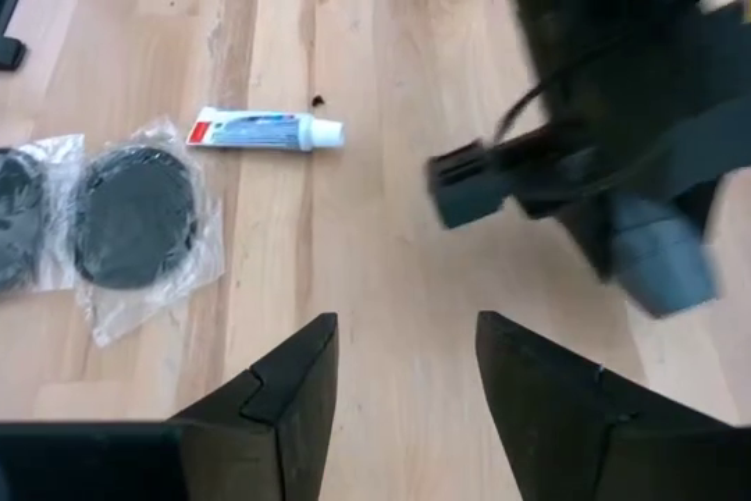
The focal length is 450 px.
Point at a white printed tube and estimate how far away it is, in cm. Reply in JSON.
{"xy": [263, 131], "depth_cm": 29.0}
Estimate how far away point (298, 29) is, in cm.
35.4
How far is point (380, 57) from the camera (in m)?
0.35
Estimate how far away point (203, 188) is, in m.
0.28
